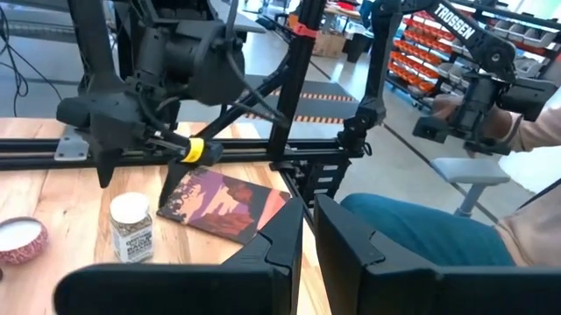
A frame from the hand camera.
The along-axis distance from the fingertips to the tan-lidded spice jar works out to 22.8 centimeters.
The tan-lidded spice jar is positioned to the gripper's left.
